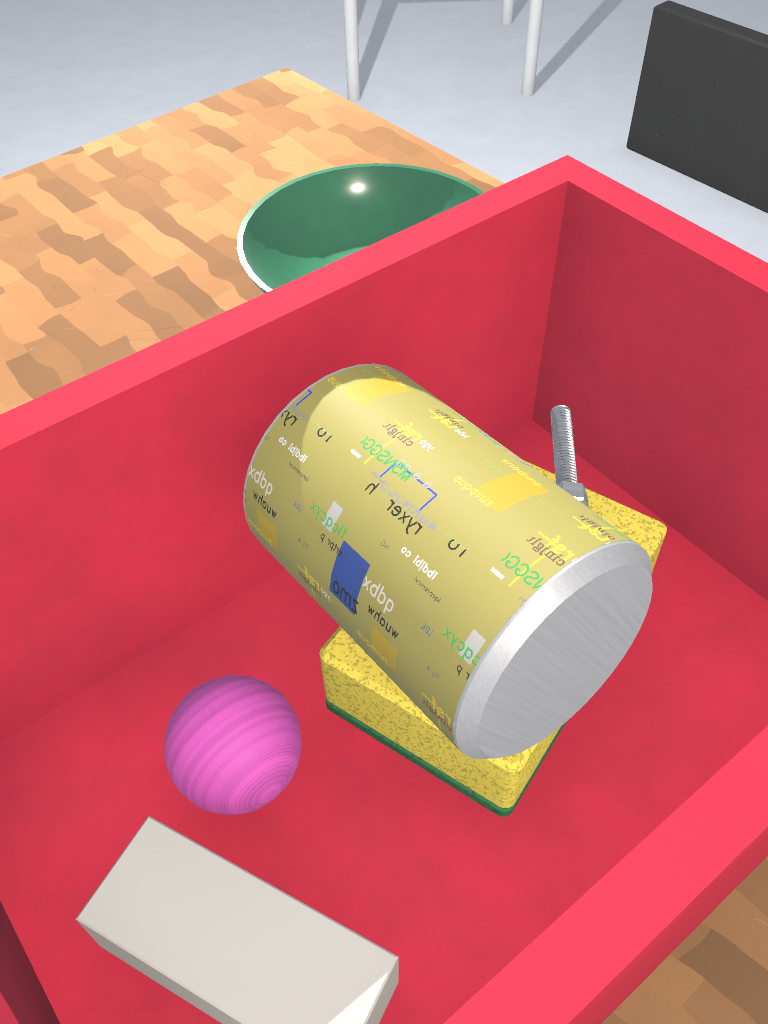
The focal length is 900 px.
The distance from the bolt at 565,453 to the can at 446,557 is 11.8 cm.
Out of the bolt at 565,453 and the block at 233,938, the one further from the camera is the bolt.
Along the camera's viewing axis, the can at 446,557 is 23.0 cm out.
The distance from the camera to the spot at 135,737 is 31.2 cm.
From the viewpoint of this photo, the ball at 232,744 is 26.6 cm away.
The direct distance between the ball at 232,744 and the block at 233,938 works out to 5.2 cm.
